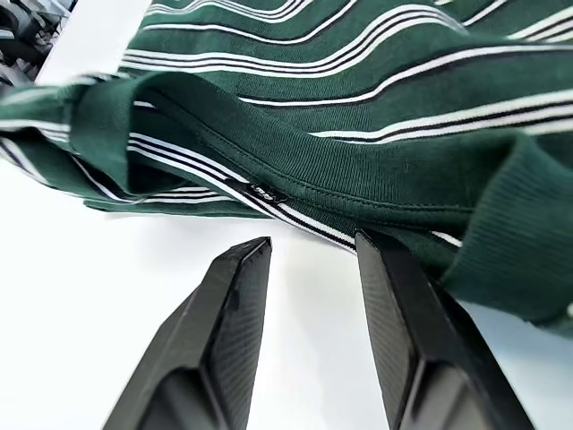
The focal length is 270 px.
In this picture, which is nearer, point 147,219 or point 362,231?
point 362,231

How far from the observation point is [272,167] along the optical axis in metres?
0.11

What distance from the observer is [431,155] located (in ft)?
0.29

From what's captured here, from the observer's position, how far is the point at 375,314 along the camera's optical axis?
71mm

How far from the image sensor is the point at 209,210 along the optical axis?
5.39 inches

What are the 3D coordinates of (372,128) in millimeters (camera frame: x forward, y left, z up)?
(111, -32, 41)

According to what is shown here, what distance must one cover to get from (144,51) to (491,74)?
8.22 inches

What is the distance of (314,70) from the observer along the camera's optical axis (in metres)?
0.14

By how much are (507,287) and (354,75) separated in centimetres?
10.4

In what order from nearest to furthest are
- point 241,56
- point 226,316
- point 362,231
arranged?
point 226,316, point 362,231, point 241,56

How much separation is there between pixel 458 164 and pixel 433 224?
0.02 metres

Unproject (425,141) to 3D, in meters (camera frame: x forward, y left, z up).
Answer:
(0.092, -0.045, 0.030)

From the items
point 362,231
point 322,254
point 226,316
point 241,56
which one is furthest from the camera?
point 241,56

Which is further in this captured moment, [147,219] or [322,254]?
[147,219]

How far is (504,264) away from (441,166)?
0.111ft

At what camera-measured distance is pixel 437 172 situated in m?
0.09

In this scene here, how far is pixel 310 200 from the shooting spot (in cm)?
10.4

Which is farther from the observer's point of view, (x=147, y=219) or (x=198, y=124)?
(x=147, y=219)

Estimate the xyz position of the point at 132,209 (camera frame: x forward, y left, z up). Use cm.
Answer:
(16.3, 9.6, 1.2)

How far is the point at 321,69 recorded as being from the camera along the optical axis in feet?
0.45

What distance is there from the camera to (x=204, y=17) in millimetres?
184

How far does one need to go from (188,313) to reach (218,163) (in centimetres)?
7.8

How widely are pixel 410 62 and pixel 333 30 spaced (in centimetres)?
6.0
